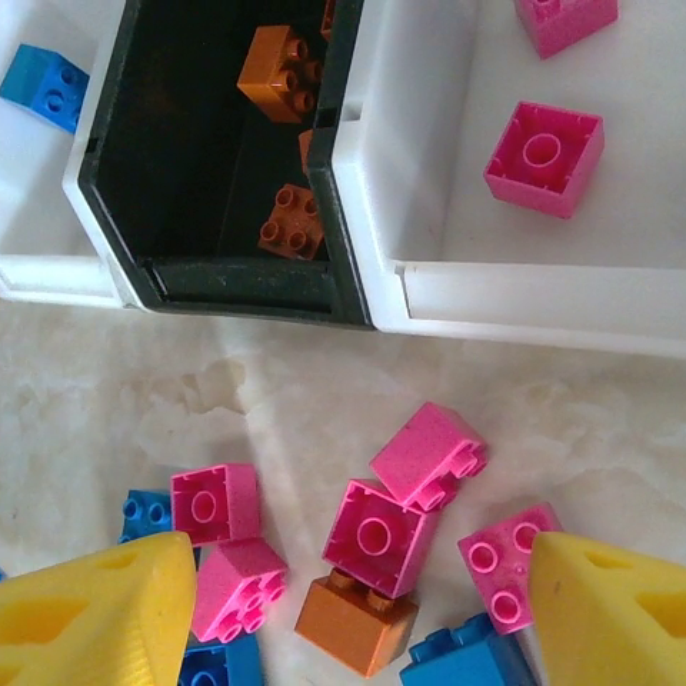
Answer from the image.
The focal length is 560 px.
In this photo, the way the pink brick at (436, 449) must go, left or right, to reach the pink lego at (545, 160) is right.
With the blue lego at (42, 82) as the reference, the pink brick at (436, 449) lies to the right in the picture.
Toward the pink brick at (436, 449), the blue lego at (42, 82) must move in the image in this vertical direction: down.
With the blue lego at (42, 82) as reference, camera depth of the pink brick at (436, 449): closer.
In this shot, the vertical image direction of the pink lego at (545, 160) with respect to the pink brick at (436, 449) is up.
